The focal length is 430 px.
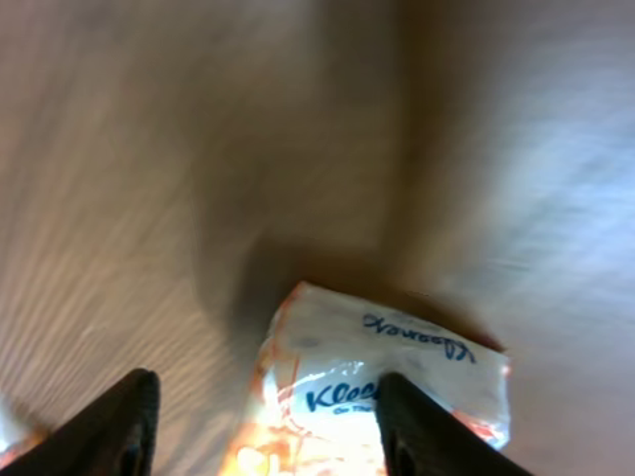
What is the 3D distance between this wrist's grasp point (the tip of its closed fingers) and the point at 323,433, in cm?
1.5

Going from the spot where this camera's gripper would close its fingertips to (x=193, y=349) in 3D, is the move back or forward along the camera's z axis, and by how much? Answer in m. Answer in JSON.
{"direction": "forward", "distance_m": 0.036}

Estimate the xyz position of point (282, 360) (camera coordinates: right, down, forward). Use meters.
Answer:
(-0.008, 0.027, 0.095)

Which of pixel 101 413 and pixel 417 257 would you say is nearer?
pixel 101 413

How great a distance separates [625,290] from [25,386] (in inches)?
8.25

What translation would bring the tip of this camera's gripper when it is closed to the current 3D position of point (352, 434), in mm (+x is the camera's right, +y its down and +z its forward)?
(18, 9, 1)

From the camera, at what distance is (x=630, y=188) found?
7.9cm

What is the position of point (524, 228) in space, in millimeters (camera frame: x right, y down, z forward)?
(40, -2, 87)

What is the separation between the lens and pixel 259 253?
104 millimetres

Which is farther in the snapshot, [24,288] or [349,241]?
[24,288]

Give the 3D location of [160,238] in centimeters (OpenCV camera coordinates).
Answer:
(-4.1, 0.0, 10.8)

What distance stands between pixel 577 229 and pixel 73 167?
0.365ft

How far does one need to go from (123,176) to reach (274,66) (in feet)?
0.155

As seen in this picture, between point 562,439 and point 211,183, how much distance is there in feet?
0.363

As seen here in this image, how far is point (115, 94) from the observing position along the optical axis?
3.46 inches

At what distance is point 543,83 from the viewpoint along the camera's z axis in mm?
73

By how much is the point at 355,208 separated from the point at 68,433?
0.215ft

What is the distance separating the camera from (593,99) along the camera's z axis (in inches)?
2.86

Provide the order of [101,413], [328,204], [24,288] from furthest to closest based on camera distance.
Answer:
[24,288]
[328,204]
[101,413]

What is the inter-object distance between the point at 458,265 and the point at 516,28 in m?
0.046

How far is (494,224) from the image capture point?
0.289 ft

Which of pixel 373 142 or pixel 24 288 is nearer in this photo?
pixel 373 142

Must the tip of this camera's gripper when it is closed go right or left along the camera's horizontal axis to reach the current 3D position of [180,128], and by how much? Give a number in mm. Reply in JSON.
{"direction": "left", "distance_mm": 19}

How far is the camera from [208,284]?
114mm

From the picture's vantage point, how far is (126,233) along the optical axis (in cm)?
11.0

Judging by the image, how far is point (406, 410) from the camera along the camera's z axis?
0.258 ft

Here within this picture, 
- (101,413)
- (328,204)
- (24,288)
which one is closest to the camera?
(101,413)
